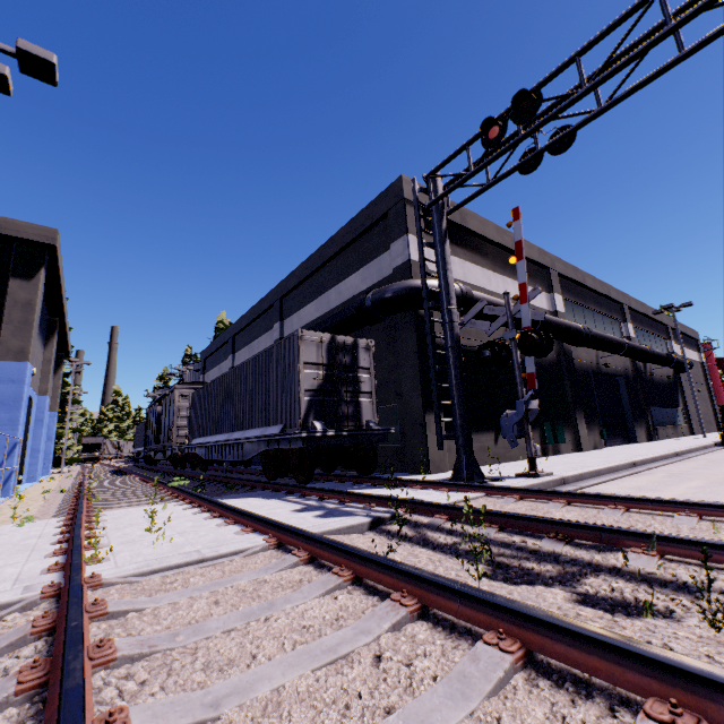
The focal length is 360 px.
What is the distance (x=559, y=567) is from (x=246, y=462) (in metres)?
16.5

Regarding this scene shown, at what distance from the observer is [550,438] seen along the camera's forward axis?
54.2 feet

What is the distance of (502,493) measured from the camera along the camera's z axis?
6926 millimetres

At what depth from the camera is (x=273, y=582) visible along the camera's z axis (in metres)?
3.39

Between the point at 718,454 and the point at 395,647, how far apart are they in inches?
805

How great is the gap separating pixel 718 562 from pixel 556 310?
61.0 feet

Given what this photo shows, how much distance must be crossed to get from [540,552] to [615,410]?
78.4ft

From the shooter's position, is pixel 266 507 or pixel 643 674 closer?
pixel 643 674

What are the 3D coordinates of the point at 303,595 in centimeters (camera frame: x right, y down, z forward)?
(-48, 194, 301)

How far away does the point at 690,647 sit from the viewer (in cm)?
207

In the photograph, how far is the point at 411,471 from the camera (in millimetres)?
12109

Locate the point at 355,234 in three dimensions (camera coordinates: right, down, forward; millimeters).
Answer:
(-273, -5587, 15891)

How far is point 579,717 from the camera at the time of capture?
5.24 ft

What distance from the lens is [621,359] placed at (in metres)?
24.8

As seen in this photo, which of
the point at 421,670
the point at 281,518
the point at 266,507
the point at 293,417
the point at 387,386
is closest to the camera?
the point at 421,670

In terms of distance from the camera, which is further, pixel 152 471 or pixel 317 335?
pixel 152 471

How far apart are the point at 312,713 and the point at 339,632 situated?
69 cm

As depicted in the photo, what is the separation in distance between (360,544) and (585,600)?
2.39 meters

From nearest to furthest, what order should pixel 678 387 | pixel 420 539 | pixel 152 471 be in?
1. pixel 420 539
2. pixel 152 471
3. pixel 678 387

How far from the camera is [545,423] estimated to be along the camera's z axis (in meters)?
16.5

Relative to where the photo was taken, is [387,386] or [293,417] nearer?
[293,417]

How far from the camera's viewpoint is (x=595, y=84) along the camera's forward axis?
7.11 metres

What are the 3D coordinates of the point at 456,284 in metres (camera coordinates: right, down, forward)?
(3.23, -2.65, 12.39)
